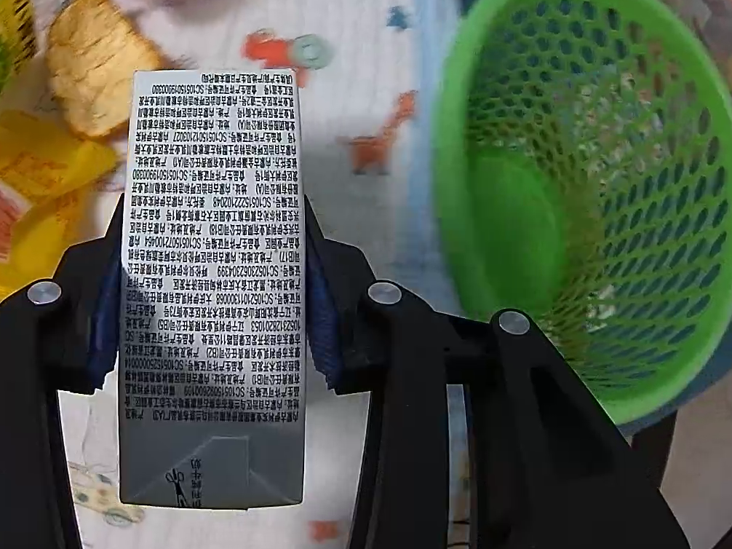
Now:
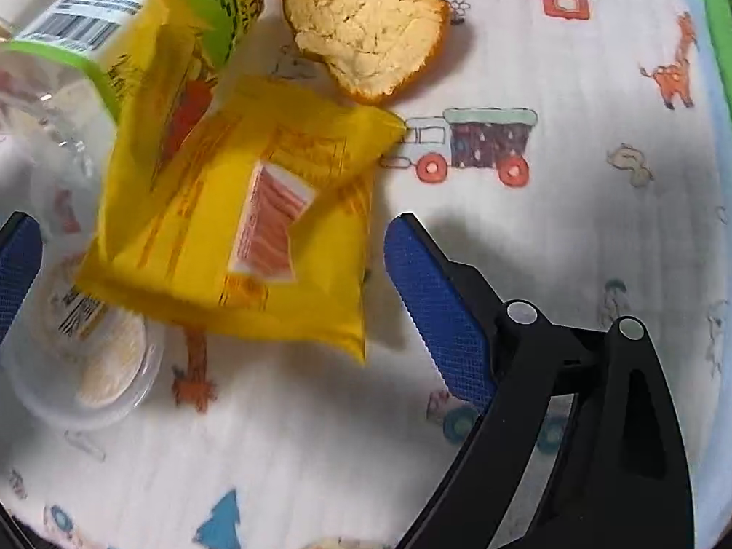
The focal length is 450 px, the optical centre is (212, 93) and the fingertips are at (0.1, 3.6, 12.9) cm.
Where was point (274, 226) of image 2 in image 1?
out of view
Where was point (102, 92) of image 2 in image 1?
out of view
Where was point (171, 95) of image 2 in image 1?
out of view
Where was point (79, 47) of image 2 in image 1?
out of view
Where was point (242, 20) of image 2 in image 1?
[14, 63]
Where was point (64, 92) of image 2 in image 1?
out of view
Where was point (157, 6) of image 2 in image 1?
out of view
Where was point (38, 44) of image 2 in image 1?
out of view
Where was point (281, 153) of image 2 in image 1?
[13, 173]
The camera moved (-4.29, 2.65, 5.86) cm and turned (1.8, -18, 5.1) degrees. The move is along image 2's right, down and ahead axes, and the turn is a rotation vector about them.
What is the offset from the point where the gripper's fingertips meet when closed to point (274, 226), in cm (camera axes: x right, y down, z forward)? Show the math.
In image 1: out of view, so can't triangulate
Depth by eye ≈ 11.2 cm
Right of the camera = (x − centre x) × depth ÷ focal length = (274 − 212) × 11.2 ÷ 450 = 1.5 cm
Down from the camera = (y − centre y) × depth ÷ focal length = (226 − 93) × 11.2 ÷ 450 = 3.3 cm
Offset = (right, down, depth) − fingertips = (1.5, 3.3, 11.2) − (0.1, 3.6, 12.9) = (1.4, -0.3, -1.7) cm
Between the fingers? yes
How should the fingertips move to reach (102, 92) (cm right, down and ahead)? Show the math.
In image 1: out of view, so can't triangulate
Depth by eye ≈ 11.2 cm
Right of the camera = (x − centre x) × depth ÷ focal length = (102 − 212) × 11.2 ÷ 450 = -2.7 cm
Down from the camera = (y − centre y) × depth ÷ focal length = (92 − 93) × 11.2 ÷ 450 = 0.0 cm
Offset = (right, down, depth) − fingertips = (-2.7, 0.0, 11.2) − (0.1, 3.6, 12.9) = (-2.8, -3.6, -1.7) cm
Between the fingers? no
